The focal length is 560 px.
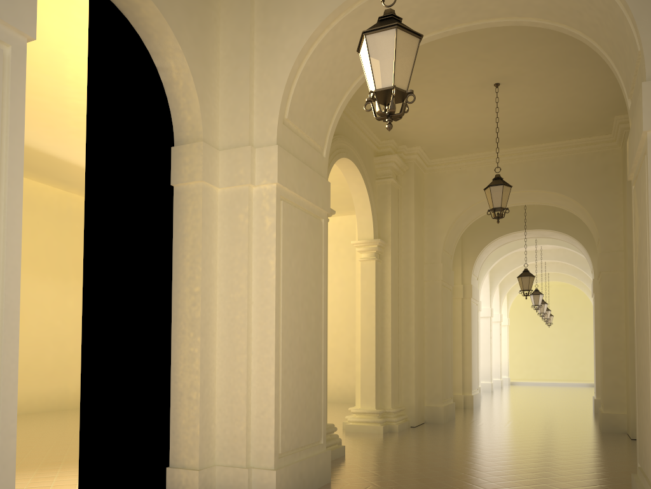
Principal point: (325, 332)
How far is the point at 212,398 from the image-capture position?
6242 mm

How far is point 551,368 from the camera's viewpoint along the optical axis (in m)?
37.5

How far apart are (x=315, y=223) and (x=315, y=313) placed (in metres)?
1.15

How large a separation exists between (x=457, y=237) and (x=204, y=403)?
10.7m

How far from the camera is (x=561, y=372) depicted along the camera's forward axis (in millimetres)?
37280

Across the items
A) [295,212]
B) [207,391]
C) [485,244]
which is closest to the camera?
[207,391]

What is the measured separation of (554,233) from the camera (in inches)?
692

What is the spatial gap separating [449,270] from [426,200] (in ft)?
6.36

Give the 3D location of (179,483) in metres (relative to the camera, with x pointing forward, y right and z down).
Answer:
(6.03, -1.58, 1.62)

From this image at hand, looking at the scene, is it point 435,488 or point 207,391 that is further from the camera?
point 435,488

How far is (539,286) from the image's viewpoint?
38036 mm

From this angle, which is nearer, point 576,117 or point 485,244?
point 576,117

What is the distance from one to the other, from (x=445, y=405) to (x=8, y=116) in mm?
12233

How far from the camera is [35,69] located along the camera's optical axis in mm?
9849

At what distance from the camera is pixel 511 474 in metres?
7.89

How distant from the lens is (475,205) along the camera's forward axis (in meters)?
14.0

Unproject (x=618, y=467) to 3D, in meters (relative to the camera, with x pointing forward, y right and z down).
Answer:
(8.42, 4.44, 2.02)

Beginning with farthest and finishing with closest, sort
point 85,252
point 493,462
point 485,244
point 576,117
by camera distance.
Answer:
point 485,244 → point 576,117 → point 493,462 → point 85,252

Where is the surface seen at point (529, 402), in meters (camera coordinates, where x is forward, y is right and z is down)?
(20.27, 7.42, 2.52)

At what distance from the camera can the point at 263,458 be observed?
613cm

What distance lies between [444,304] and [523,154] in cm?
400

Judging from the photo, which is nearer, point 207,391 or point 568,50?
point 207,391

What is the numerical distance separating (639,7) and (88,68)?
5.00 m
